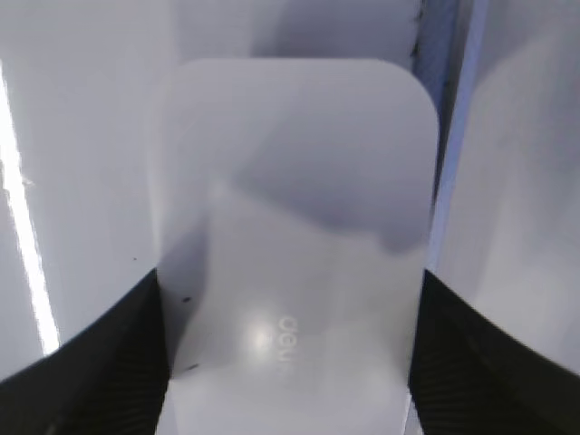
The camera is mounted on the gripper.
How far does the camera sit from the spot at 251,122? 90 millimeters.
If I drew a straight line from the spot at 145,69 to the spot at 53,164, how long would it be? 46 millimeters.
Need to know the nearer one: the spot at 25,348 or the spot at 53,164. The spot at 53,164.
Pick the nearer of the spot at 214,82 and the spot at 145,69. The spot at 214,82.
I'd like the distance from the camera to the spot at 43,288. 169 millimeters.
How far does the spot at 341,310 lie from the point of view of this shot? 105 millimeters.
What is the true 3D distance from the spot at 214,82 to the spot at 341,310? 59 millimeters.
